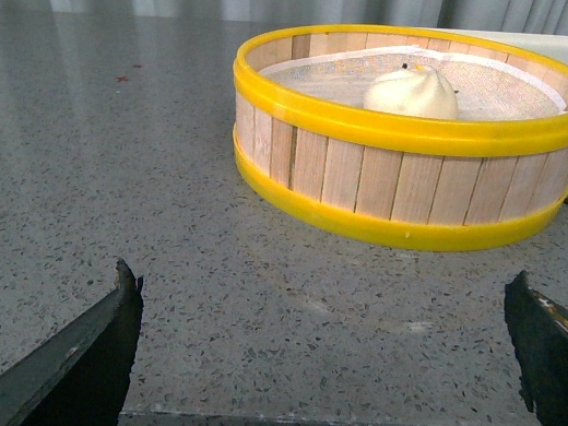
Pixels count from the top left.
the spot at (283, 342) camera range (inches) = 6.6
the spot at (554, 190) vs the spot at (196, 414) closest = spot at (196, 414)
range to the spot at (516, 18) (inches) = 27.8
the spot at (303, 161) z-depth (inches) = 8.6
